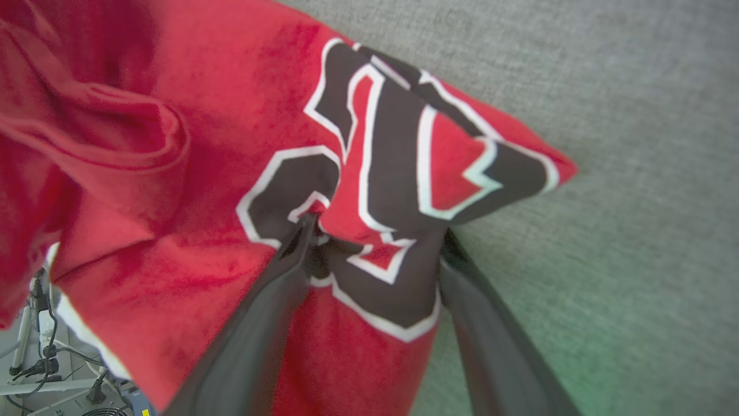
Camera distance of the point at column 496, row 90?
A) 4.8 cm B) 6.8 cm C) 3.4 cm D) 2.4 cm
B

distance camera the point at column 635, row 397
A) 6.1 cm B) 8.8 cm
A

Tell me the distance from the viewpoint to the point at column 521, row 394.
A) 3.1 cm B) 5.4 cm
B

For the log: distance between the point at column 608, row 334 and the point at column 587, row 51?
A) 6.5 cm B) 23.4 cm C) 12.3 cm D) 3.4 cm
A

